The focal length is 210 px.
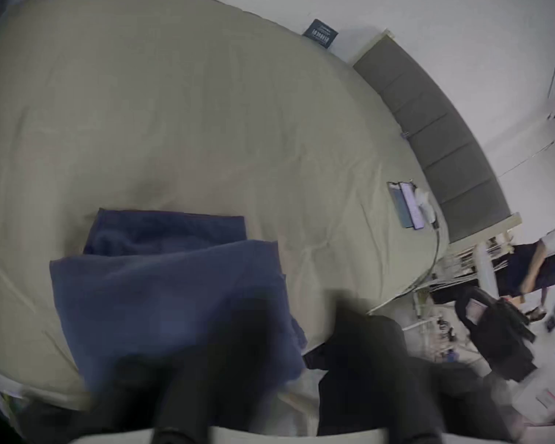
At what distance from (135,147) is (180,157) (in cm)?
6.0

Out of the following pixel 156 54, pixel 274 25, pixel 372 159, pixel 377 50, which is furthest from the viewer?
pixel 377 50

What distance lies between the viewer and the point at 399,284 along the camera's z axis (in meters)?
0.40

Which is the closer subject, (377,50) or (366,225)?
(366,225)

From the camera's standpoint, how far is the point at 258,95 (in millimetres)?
358

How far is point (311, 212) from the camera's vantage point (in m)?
0.32

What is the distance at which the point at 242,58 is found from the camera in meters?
0.39

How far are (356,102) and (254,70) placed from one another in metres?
0.43

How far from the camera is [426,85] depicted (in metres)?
0.62

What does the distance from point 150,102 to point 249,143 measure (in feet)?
0.54

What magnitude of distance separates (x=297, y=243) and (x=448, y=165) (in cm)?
75.0

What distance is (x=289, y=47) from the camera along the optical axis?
56.8 cm

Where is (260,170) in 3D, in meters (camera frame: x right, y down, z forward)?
(-0.025, -0.075, 0.295)

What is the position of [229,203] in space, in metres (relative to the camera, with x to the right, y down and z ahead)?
(-0.059, -0.022, 0.251)

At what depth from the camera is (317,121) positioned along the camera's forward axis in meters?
0.44

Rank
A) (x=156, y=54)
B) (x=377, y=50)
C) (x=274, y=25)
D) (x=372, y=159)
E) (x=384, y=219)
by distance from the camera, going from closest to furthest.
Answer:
(x=156, y=54), (x=384, y=219), (x=372, y=159), (x=274, y=25), (x=377, y=50)

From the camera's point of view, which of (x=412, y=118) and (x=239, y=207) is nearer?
(x=239, y=207)

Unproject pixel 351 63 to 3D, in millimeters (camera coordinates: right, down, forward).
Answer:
(427, -963, 956)

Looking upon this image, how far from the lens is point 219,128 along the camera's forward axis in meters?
0.28

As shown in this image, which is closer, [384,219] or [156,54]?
[156,54]

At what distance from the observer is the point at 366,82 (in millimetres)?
848

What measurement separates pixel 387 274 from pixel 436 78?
1.83 m

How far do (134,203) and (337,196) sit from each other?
0.32 metres
